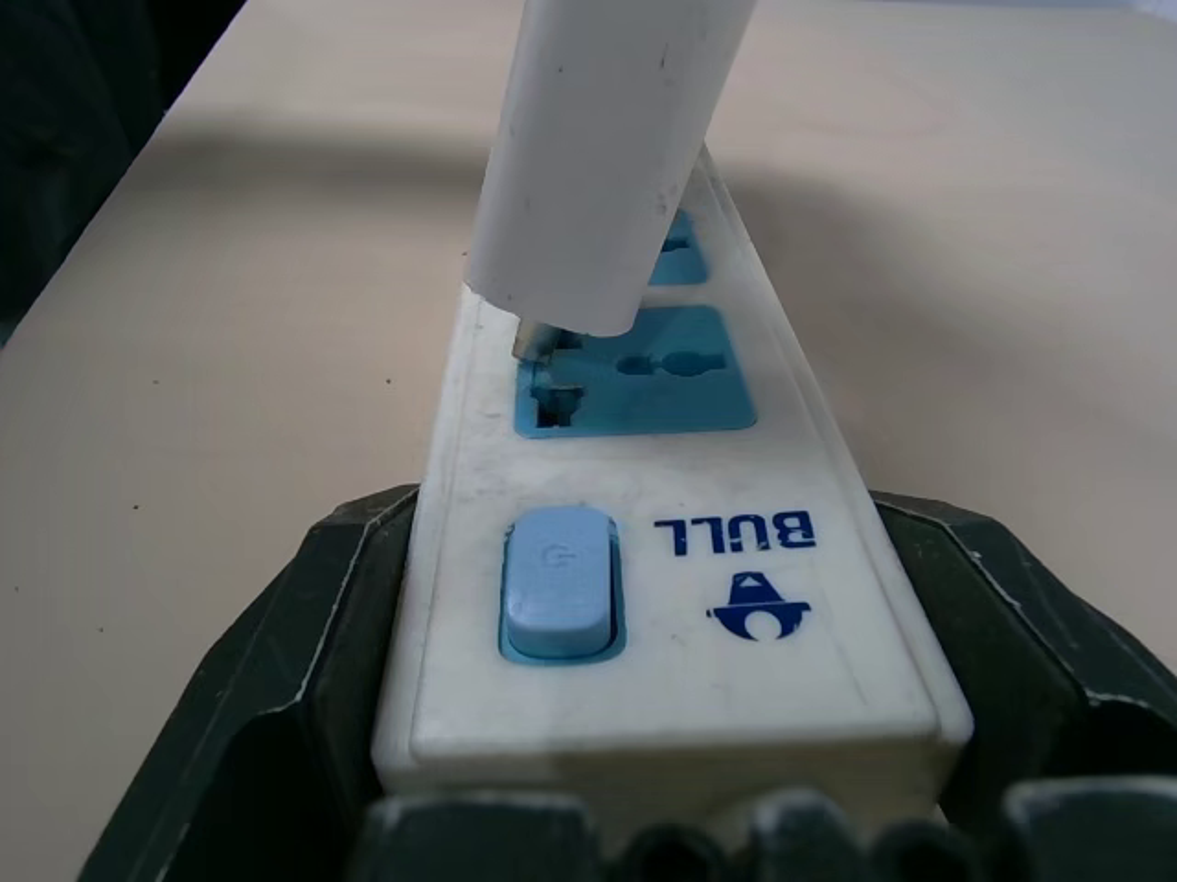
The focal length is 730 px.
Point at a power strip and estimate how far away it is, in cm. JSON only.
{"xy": [729, 699], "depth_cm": 6.4}
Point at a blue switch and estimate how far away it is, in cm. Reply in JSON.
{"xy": [558, 574], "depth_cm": 7.3}
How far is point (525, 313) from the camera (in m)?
0.086
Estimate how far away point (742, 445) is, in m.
0.086
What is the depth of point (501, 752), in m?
0.063
